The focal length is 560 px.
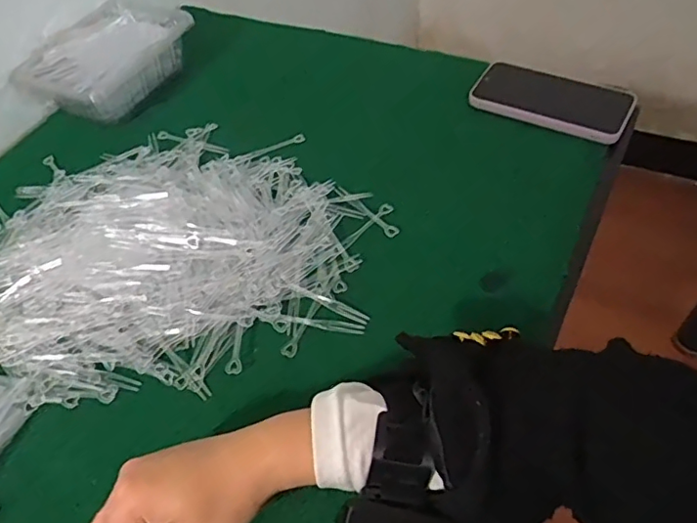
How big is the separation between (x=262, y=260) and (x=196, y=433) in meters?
0.153

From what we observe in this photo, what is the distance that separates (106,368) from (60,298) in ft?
0.255

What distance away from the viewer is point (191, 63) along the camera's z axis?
2.747 ft

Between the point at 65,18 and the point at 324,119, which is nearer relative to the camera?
the point at 65,18

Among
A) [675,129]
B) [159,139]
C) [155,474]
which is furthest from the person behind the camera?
[675,129]

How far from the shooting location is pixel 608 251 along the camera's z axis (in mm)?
1407

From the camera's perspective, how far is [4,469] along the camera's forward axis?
0.398m

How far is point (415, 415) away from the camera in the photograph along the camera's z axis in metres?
0.328

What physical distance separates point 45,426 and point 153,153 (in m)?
0.296

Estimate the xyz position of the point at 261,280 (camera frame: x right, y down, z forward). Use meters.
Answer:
(-0.073, 0.017, 0.471)

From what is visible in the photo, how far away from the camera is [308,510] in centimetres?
36.2

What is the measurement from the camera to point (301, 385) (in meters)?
0.427

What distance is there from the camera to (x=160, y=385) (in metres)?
0.431

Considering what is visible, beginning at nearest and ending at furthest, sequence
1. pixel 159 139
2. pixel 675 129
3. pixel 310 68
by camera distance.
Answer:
pixel 159 139 < pixel 310 68 < pixel 675 129

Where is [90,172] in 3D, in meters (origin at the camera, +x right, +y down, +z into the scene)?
(-0.262, -0.088, 0.583)

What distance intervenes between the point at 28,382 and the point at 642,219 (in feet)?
4.484

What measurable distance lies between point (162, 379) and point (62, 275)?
13.7 cm

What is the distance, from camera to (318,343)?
17.46 inches

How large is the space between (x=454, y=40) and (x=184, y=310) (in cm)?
137.1

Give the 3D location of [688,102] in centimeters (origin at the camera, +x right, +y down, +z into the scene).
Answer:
(83.0, -38.5, 139.5)

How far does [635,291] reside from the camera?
4.483 ft

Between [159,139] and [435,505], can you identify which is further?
[159,139]

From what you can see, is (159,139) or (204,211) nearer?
(204,211)
